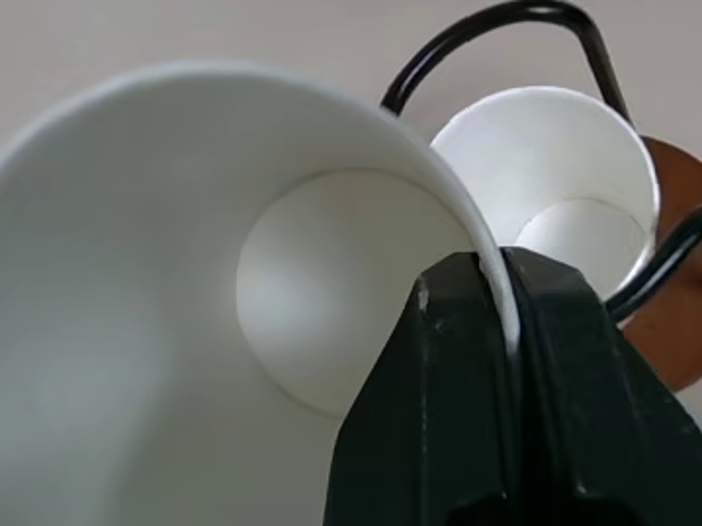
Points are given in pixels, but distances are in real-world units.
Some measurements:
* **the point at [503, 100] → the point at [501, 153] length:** 2.7 cm
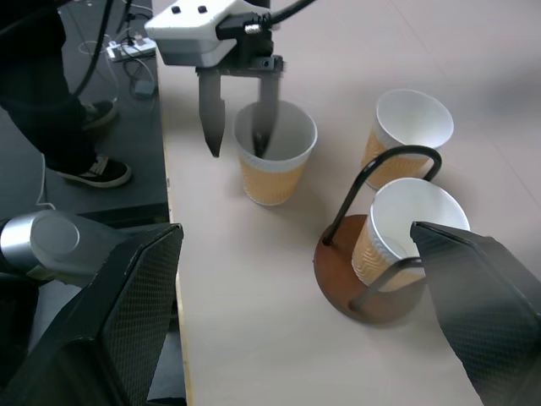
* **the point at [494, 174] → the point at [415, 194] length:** 19.2 cm
